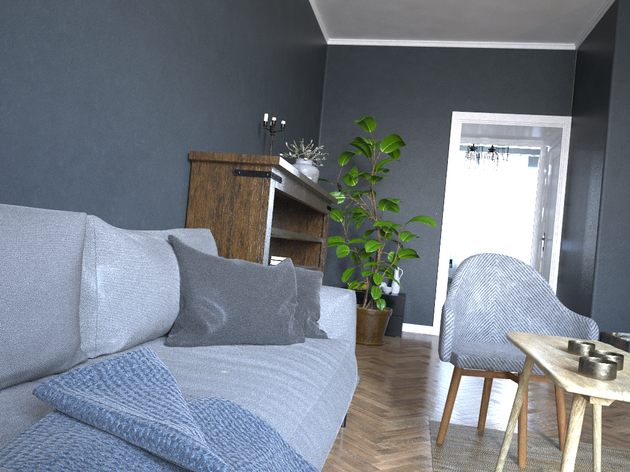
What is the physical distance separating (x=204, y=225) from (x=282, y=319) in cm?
99

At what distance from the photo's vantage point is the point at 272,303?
5.96ft

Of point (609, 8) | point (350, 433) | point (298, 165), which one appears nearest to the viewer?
point (350, 433)

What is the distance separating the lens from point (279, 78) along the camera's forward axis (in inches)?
162

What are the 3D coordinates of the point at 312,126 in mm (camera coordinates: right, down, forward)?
(-28, -1184, 5451)

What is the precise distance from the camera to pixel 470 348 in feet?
7.19

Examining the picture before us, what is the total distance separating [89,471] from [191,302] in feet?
3.23

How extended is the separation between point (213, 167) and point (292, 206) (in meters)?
1.81

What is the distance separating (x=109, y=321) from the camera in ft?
4.79

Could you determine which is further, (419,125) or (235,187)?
(419,125)

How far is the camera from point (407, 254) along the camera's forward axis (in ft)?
14.7

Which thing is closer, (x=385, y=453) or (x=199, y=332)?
(x=199, y=332)

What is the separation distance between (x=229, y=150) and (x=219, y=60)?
0.52m

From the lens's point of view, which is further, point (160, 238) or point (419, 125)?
point (419, 125)

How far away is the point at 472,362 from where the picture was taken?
2084 mm

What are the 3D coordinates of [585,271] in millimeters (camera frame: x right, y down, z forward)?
(2213, 218, 4465)

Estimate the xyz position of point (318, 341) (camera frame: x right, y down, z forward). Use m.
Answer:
(0.01, 0.36, 2.02)

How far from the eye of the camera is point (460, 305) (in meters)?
2.38

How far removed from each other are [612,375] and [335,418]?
674 mm

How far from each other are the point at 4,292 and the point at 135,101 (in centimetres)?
132

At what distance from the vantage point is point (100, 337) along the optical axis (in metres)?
1.46

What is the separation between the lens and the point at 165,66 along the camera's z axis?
2.36m

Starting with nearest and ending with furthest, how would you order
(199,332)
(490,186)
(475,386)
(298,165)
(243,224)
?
(199,332)
(243,224)
(475,386)
(298,165)
(490,186)
